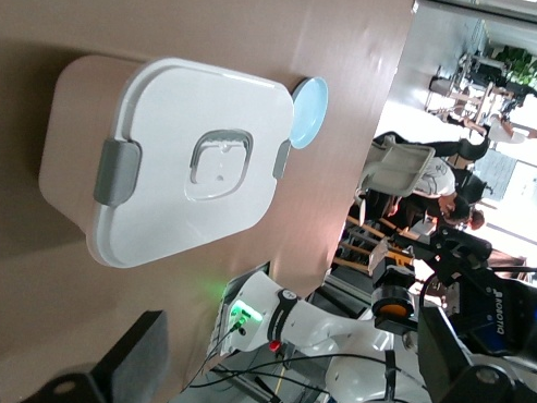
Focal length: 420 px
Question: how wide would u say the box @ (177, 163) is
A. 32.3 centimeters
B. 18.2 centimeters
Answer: A

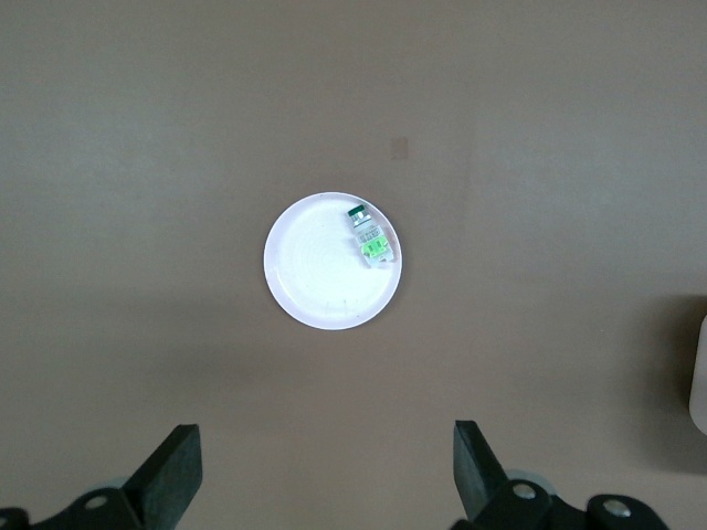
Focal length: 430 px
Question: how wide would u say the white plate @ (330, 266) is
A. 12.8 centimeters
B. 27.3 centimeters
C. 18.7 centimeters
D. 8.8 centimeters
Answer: C

